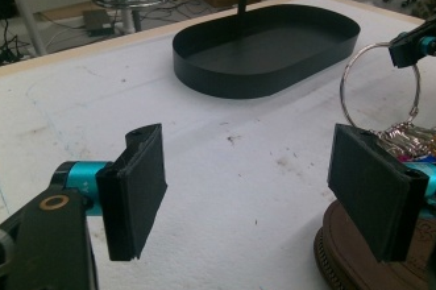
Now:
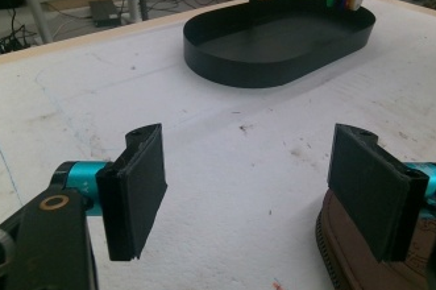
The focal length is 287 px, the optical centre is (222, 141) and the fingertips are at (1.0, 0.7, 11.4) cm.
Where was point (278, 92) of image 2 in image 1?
[265, 103]
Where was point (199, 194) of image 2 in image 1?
[187, 205]
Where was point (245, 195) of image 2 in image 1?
[232, 205]
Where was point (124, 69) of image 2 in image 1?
[115, 81]
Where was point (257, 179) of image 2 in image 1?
[244, 190]
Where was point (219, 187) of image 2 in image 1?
[206, 198]
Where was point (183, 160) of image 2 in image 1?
[172, 171]
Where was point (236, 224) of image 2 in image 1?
[223, 234]
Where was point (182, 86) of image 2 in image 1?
[171, 98]
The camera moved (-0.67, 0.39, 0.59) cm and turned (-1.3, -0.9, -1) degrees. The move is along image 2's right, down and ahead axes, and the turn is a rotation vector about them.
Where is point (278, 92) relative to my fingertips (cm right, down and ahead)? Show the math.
In image 1: (265, 103)
Lens distortion: small
Corrected for the turn = (265, 103) rotated by (1.3, 0.9, 1) degrees = (270, 97)
Parallax in x = 270 - 278 = -8 px, too small to triangulate
Depth by eye: about 30.1 cm
Right of the camera = (x - centre x) * depth / focal length = (278 - 222) * 30.1 / 287 = 5.9 cm
Down from the camera = (y - centre y) * depth / focal length = (92 - 141) * 30.1 / 287 = -5.1 cm
Offset = (right, down, depth) - fingertips = (5.9, -5.1, 30.1) - (1.0, 0.7, 11.4) = (4.9, -5.8, 18.7) cm
Between the fingers? no
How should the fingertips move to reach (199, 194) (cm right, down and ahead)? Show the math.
In image 1: (187, 205)
Lens distortion: small
Corrected for the turn = (187, 205) rotated by (1.3, 0.9, 1) degrees = (191, 198)
Parallax in x = 191 - 199 = -8 px, too small to triangulate
Depth by eye: about 20.1 cm
Right of the camera = (x - centre x) * depth / focal length = (199 - 222) * 20.1 / 287 = -1.6 cm
Down from the camera = (y - centre y) * depth / focal length = (194 - 141) * 20.1 / 287 = 3.7 cm
Offset = (right, down, depth) - fingertips = (-1.6, 3.7, 20.1) - (1.0, 0.7, 11.4) = (-2.6, 3.0, 8.7) cm
Between the fingers? no
